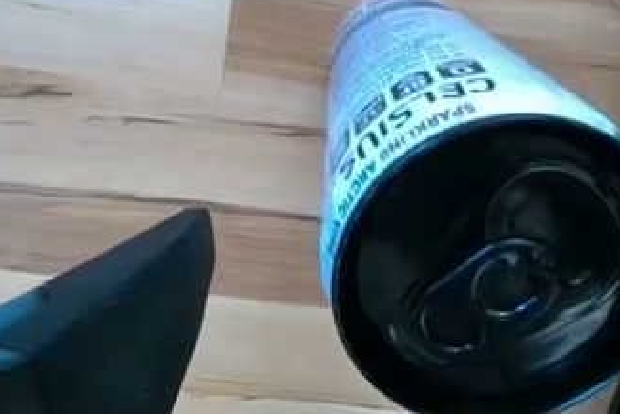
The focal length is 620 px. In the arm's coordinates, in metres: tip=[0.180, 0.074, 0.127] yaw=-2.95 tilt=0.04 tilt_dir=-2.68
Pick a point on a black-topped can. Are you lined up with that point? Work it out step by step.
Black-topped can: pixel (493, 269)
Spot straight below the gripper: (449, 239)
Offset right in the image ≈ 0.005 m
Offset up in the image ≈ 0.003 m
Image right, in the arm's axes = (cos(yaw), sin(yaw)) = (cos(-2.95), sin(-2.95)) = (-0.982, -0.190)
Image up, in the arm's axes = (-sin(yaw), cos(yaw)) = (0.190, -0.982)
Move = offset right × image right + offset up × image up = 0.005 × (-0.982, -0.190) + 0.003 × (0.190, -0.982) = (-0.004, -0.004) m
New position = tip + move = (0.180, 0.074) + (-0.004, -0.004) = (0.176, 0.070) m
Length of the move = √((-0.004)² + (-0.004)²) = 0.006 m
Lined up (within 0.02 m)? 0.006 < 0.02, so yes
